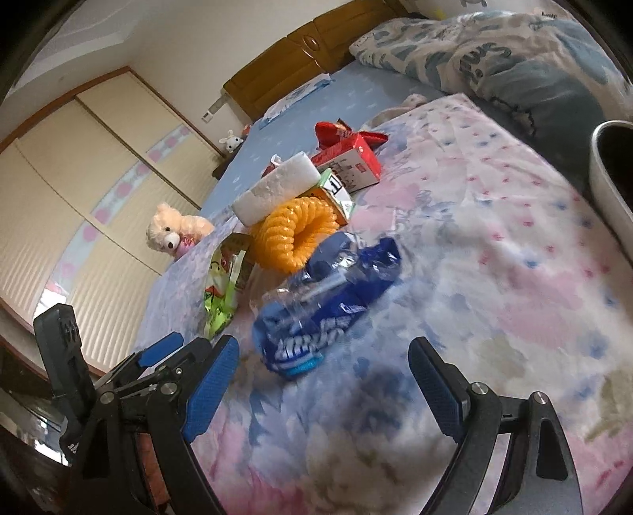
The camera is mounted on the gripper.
Prompt: Point to a red carton. Answer 'can't see it' if you can't see it.
Response: (352, 159)

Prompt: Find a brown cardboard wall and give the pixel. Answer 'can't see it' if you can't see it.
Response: can't see it

Prompt: Tell me how far into the scene pixel (229, 121) sits, measured from the camera. Reply in plain English.
Response: The depth is 199.0 centimeters.

Prompt: Depth of pixel (329, 279) from the viewer? Reply in plain English.
Response: Estimated at 13.4 centimeters.

Prompt: Find the green bag and give the pixel. Answer 'can't see it' if you can't see it.
Response: (222, 289)

Prompt: Give a pixel on the blue wrapper, and its distance along the optical axis in centimetres. Answer 'can't see it' if you can't see it.
Response: (328, 301), 13.0 centimeters

